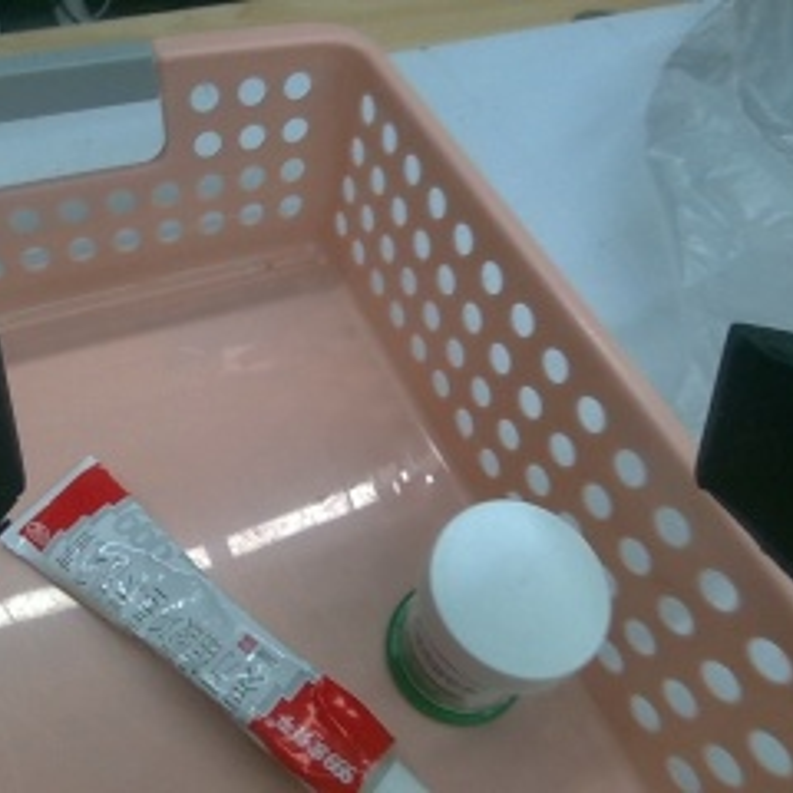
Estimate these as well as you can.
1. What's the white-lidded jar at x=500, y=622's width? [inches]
1.4 in.
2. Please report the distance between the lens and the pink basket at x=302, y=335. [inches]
10.0 in.
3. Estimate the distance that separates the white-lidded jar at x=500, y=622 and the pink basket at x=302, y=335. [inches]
5.2 in.
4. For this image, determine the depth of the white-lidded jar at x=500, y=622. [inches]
5.9 in.
